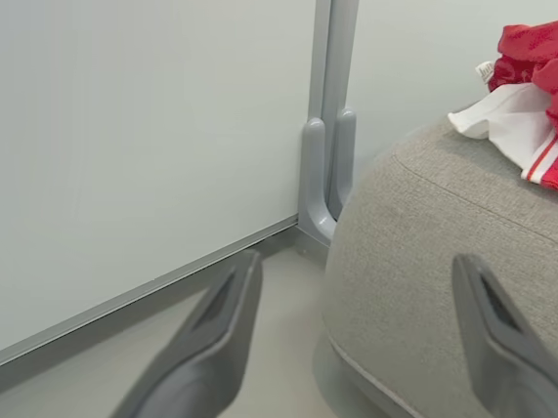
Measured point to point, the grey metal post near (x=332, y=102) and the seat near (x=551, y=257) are 0.464 m apart.
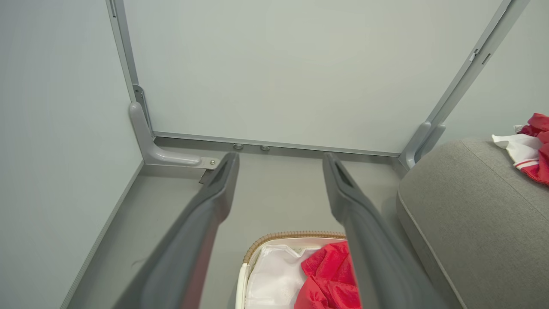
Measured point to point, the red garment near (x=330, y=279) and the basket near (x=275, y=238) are 0.127 m apart.
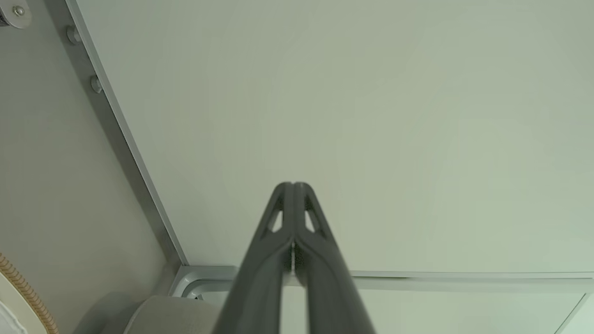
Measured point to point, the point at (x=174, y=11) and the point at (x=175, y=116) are 0.198 m apart.
